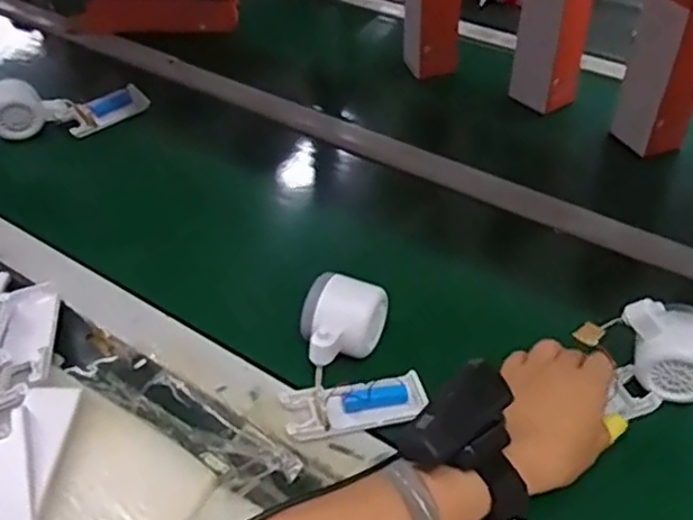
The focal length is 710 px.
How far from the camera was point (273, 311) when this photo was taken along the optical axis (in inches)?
52.97

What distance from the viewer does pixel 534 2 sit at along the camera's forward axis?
0.801 m

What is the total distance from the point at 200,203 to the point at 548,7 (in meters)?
0.640

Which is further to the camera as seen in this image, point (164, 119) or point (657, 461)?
point (164, 119)

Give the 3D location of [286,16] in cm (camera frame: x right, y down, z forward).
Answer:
(-9.5, -39.3, 112.5)

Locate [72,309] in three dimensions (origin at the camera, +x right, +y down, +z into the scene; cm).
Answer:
(-22.6, 4.0, 59.8)

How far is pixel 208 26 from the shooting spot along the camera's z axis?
3.413 ft

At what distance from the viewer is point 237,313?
1.324m

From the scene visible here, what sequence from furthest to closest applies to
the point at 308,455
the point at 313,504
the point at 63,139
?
the point at 63,139 > the point at 308,455 > the point at 313,504

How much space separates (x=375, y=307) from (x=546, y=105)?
0.429 metres

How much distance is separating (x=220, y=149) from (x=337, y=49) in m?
0.244

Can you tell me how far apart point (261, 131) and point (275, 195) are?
0.438ft

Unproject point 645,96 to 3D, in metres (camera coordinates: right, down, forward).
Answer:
(0.327, -0.180, 0.753)

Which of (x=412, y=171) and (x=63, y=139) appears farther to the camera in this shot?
(x=63, y=139)

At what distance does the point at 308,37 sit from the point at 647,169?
540 mm

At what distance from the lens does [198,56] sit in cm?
111.1

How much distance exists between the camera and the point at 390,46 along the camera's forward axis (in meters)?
1.016

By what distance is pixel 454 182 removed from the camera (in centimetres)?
76.7

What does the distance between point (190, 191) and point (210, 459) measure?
71.1 centimetres

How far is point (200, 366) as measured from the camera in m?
0.565

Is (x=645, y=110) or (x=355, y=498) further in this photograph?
(x=645, y=110)

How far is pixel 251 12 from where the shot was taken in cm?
115.6

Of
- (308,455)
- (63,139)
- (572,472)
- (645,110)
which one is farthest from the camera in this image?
(63,139)
